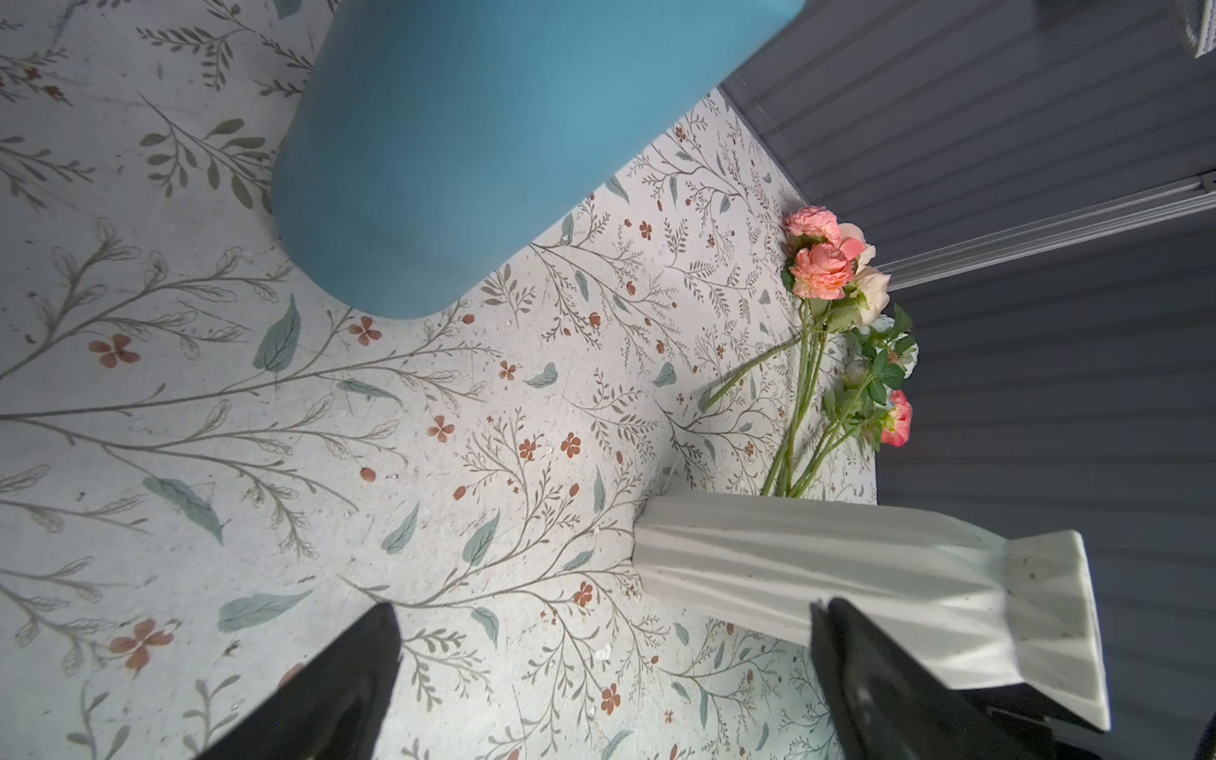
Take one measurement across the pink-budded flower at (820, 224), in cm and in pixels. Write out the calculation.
True size ≈ 6.8 cm
Edges: (786, 217), (839, 229)
Size in pixels = sqrt((839 - 786)^2 + (229 - 217)^2) = 54 px
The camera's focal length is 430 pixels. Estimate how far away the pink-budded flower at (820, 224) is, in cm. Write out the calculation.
Depth = focal length * true size / size in pixels = 430 * 6.8 / 54 = 54.1 cm
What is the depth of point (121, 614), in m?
0.16
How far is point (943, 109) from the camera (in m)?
0.55
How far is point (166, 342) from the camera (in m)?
0.17
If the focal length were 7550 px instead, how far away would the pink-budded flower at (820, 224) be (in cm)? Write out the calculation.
Depth = focal length * true size / size in pixels = 7550 * 6.8 / 54 = 950.7 cm
